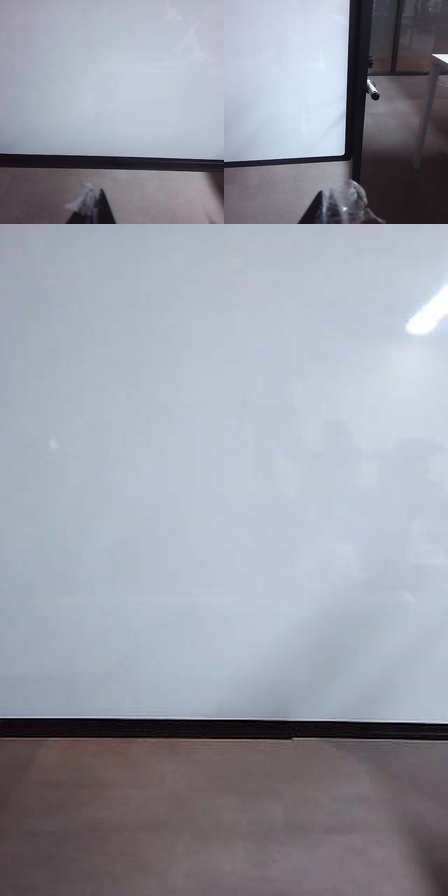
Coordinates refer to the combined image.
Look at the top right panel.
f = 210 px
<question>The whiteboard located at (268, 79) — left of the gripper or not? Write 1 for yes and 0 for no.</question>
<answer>1</answer>
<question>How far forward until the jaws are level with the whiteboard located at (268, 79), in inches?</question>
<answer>Roughly 12.3 inches.</answer>
